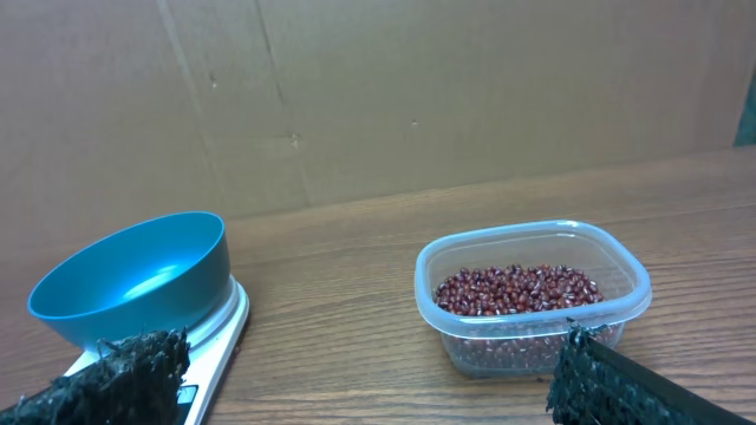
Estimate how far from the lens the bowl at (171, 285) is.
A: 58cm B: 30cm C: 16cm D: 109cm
B
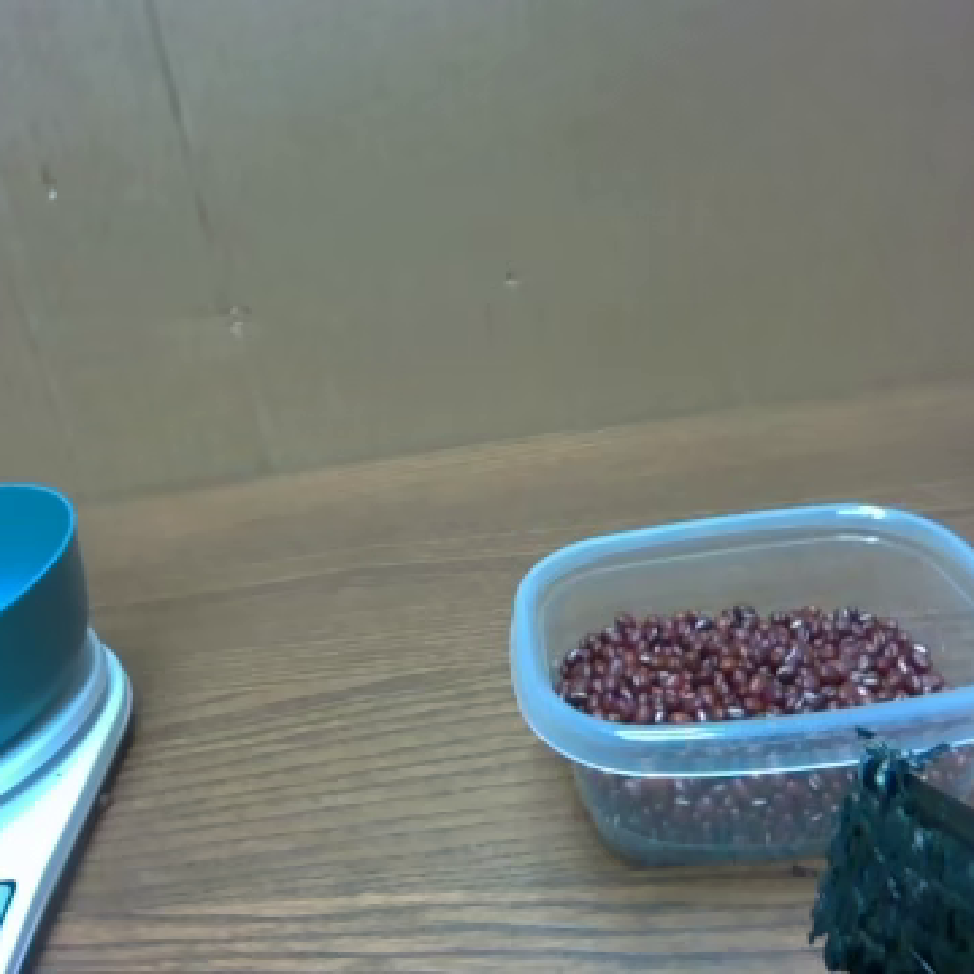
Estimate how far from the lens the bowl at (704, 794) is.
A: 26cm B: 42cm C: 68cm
A
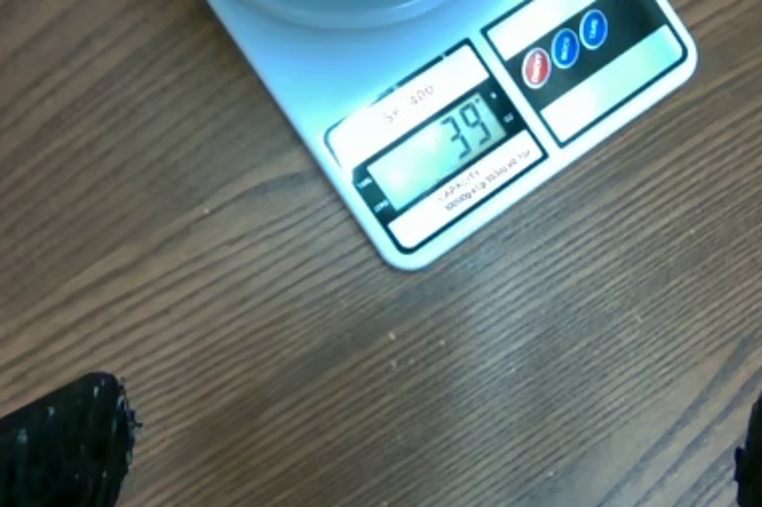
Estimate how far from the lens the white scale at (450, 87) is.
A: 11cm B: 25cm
B
